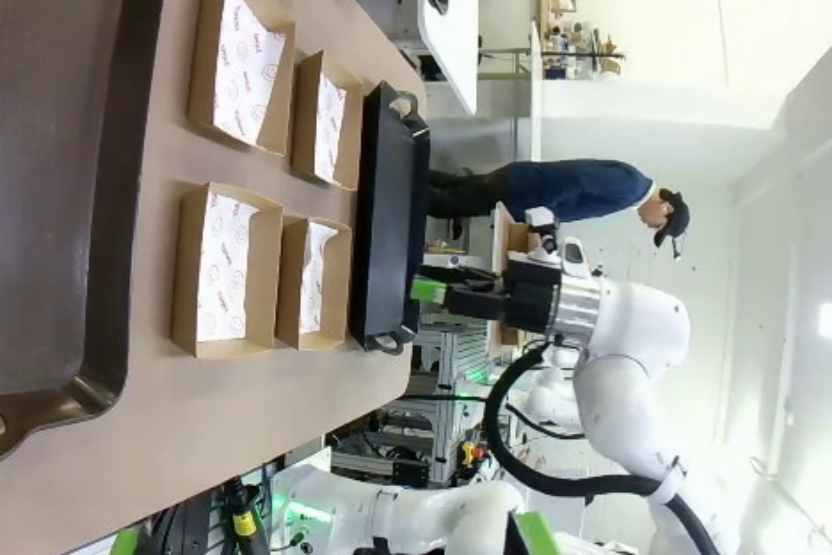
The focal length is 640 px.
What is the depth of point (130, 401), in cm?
47.6
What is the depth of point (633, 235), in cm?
475.3
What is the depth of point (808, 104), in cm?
297.3
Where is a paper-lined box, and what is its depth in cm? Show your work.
Location: (228, 251)
Endpoints: (220, 357), (233, 187)
Span in pixels = √((233 - 220)² + (357 - 187)²) = 170 px
Physical span ≈ 15.7 cm
Depth = focal length · physical span / span in pixels = 640 · 15.7 / 170 = 59.1 cm
